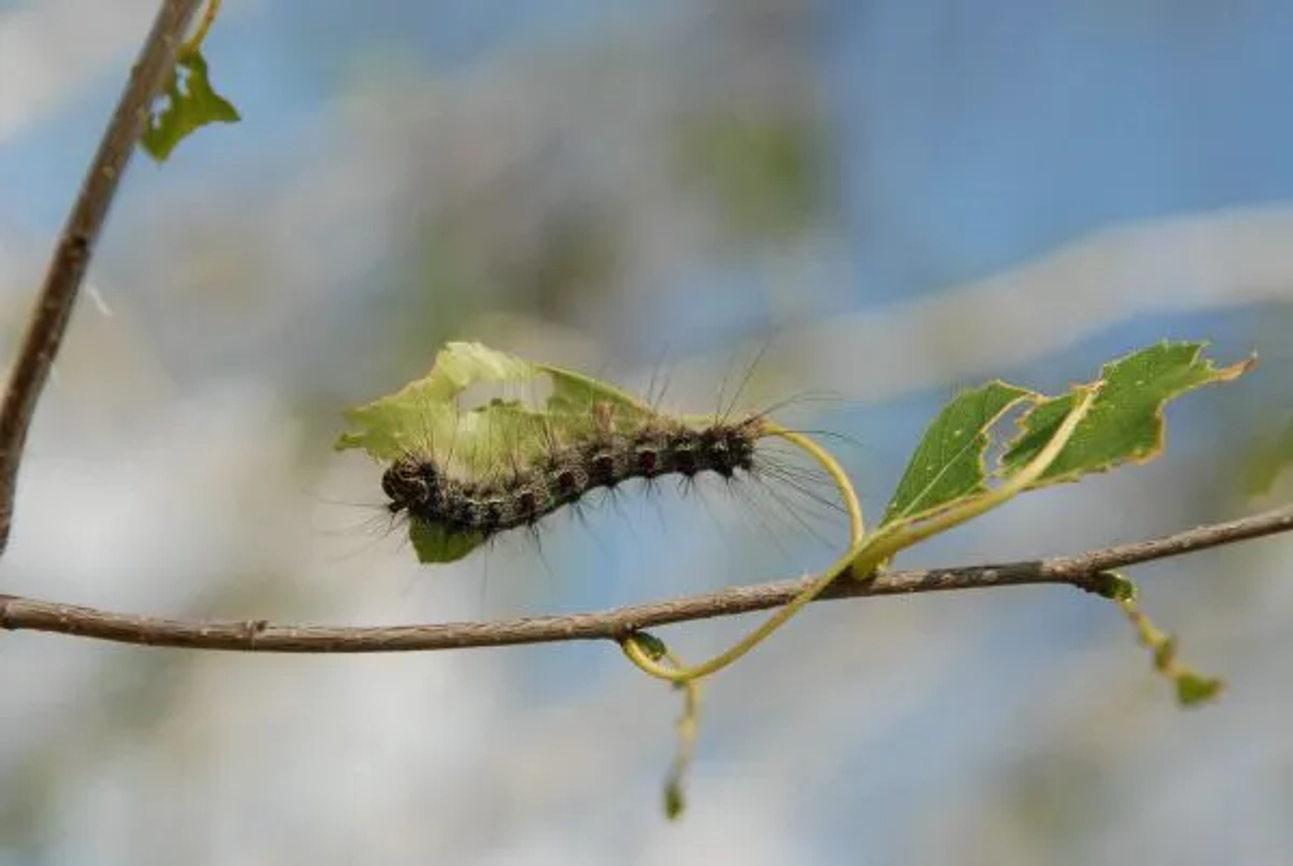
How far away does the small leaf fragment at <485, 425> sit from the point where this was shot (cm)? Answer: 19.4 cm
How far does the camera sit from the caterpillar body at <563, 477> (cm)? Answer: 20.8 cm
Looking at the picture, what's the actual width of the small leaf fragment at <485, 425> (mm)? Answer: 16 mm
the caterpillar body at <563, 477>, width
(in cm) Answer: 0.5 cm
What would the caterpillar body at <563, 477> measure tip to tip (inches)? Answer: 1.3 in
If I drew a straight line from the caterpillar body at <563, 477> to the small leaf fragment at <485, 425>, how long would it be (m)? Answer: 0.016 m
